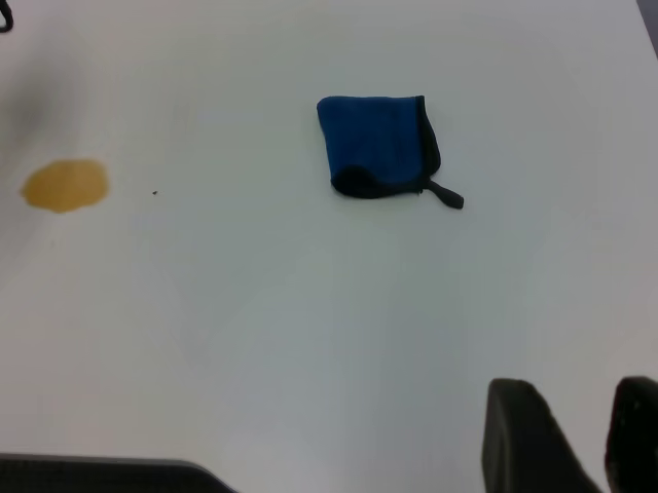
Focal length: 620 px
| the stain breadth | 8.0 centimeters |
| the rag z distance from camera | 60.9 centimeters |
